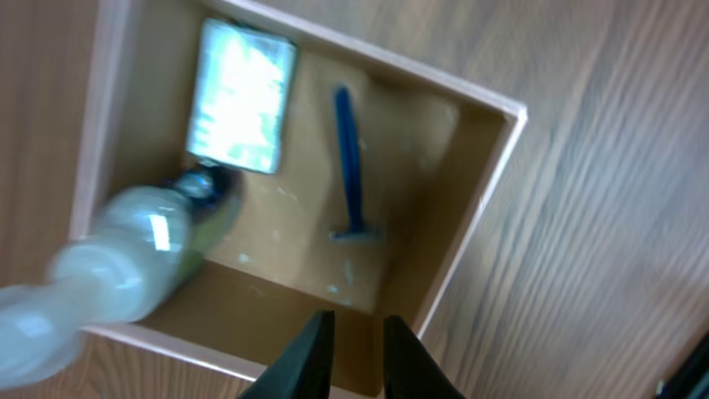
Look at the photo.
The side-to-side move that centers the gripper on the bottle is 10.5 cm to the left.
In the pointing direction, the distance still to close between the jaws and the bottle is 5.8 cm.
